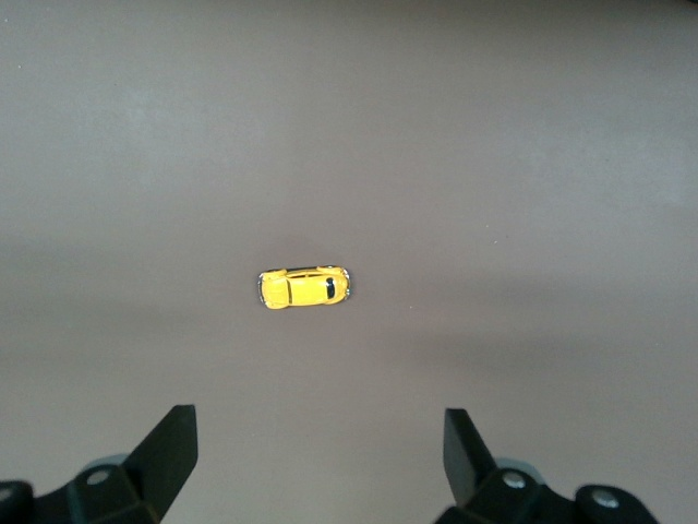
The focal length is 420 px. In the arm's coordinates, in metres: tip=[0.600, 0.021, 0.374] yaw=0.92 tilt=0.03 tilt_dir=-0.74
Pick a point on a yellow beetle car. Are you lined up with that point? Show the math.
Yellow beetle car: pixel (323, 284)
Going straight down, the gripper lands at: (340, 269)
Error right in the picture ≈ -0.020 m
Error up in the picture ≈ -0.013 m
Picture right, in the arm's axes = (cos(yaw), sin(yaw)) = (cos(0.92), sin(0.92)) = (0.606, 0.796)
Picture up, in the arm's axes = (-sin(yaw), cos(yaw)) = (-0.796, 0.606)
Move = error right × picture right + error up × picture up = -0.020 × (0.606, 0.796) + (-0.013) × (-0.796, 0.606) = (-0.002, -0.024) m
Goal = tip + move = (0.600, 0.021) + (-0.002, -0.024) = (0.598, -0.003) m
Distance to move = √((-0.002)² + (-0.024)²) = 0.024 m
Lined up (within 0.02 m)? 0.024 ≥ 0.02, so no
